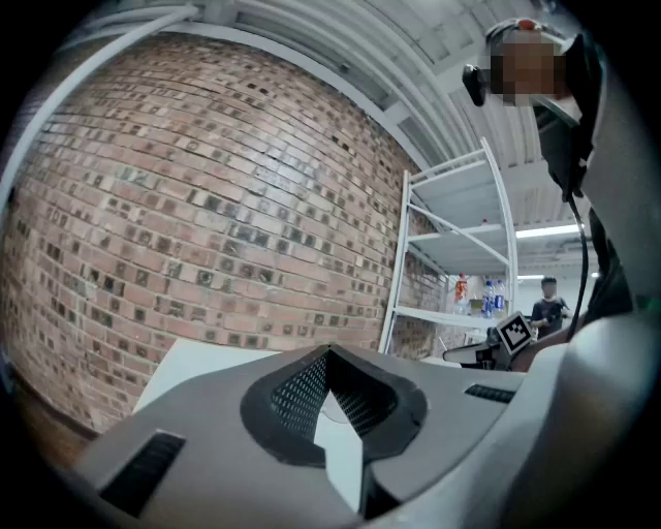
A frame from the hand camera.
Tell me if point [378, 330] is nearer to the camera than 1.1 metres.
yep
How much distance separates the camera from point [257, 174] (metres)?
Point [257, 174] sits about 0.555 metres away.
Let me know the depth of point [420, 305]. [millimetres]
It's 1257 millimetres away.
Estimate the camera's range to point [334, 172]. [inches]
Looks like 29.9 inches.
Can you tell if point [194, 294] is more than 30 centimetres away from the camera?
yep
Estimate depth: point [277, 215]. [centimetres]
Around 58.6 centimetres.
